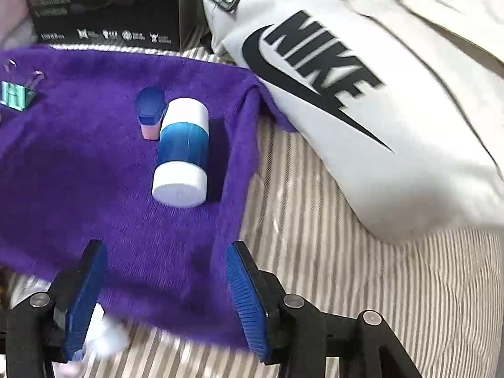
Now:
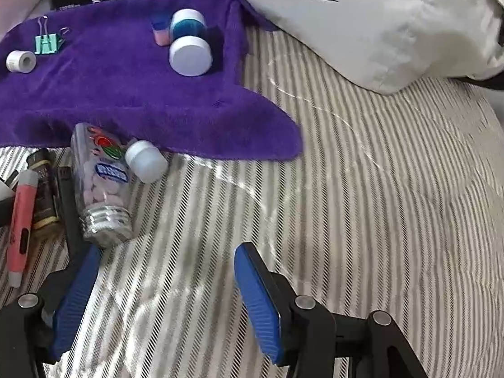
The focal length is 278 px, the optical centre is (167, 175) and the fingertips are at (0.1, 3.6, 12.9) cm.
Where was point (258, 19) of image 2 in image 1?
[277, 118]
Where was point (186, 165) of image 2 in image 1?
[151, 340]
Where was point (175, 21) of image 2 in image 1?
[167, 121]
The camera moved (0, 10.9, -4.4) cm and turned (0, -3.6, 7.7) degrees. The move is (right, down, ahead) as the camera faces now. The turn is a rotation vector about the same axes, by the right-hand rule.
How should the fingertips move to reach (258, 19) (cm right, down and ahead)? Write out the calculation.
Match in image 1: (277, 118)
Lens distortion: too large to triangulate
Depth: about 26.1 cm
Right of the camera: about 10.1 cm
Down from the camera: about -17.3 cm
Offset = (right, down, depth) - fingertips = (10.1, -17.3, 26.1) - (0.1, 3.6, 12.9) = (10.0, -20.9, 13.2) cm
Between the fingers? no
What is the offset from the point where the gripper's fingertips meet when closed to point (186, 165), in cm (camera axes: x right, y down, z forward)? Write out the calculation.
Match in image 1: (151, 340)
Lens distortion: too large to triangulate
Depth: about 19.4 cm
Right of the camera = (x - centre x) * depth / focal length = (186 - 167) * 19.4 / 278 = 1.3 cm
Down from the camera = (y - centre y) * depth / focal length = (165 - 175) * 19.4 / 278 = -0.7 cm
Offset = (right, down, depth) - fingertips = (1.3, -0.7, 19.4) - (0.1, 3.6, 12.9) = (1.2, -4.3, 6.5) cm
Between the fingers? no
